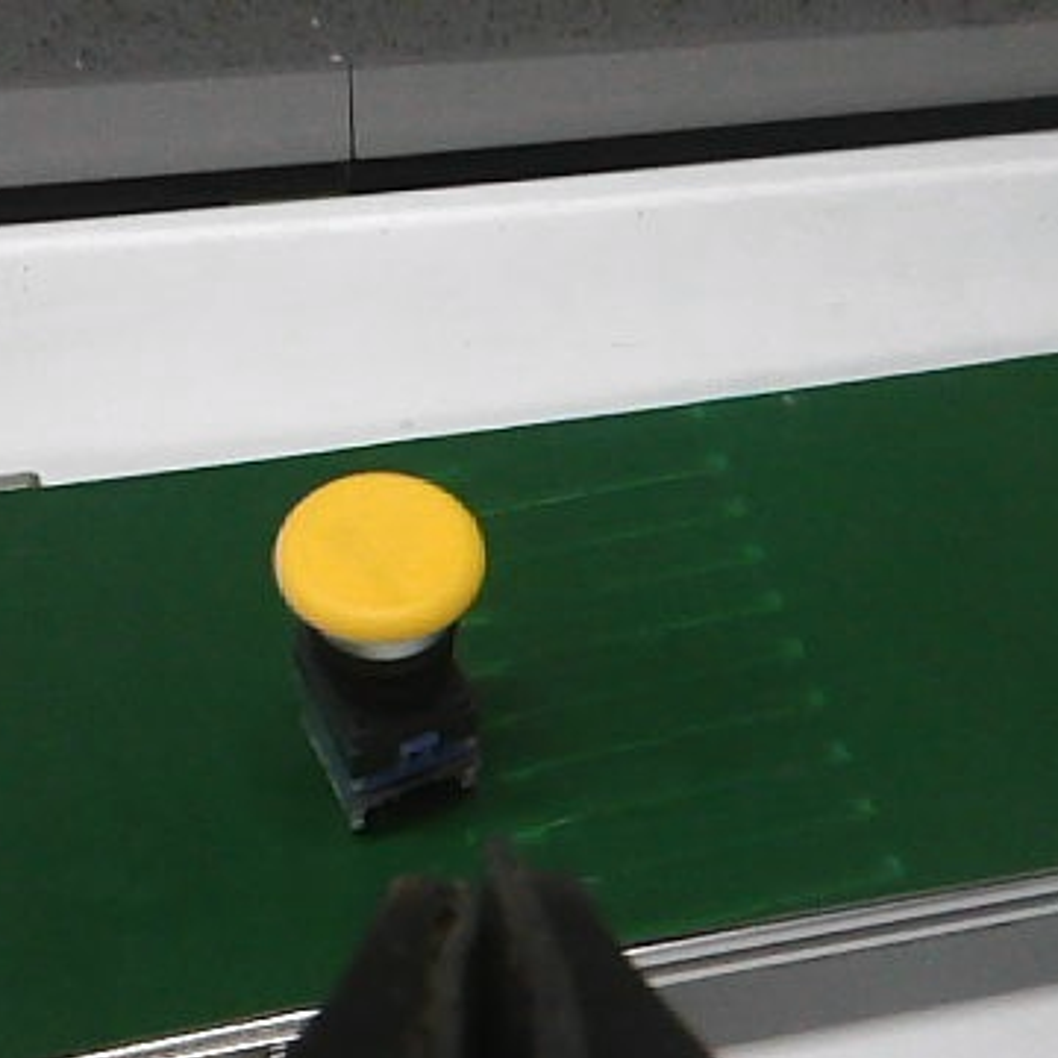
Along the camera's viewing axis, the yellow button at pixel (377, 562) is 9.9 in out.
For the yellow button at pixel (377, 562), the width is 1.4 in.
